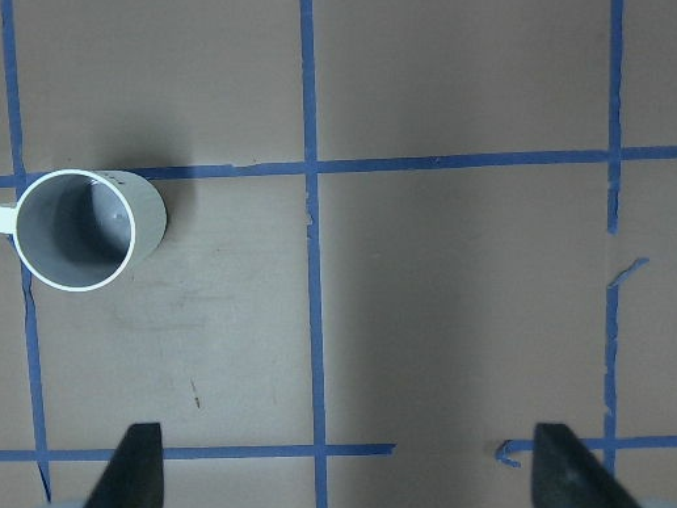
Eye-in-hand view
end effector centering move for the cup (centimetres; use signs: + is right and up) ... -19.0, 1.7
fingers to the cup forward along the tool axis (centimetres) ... 34.4
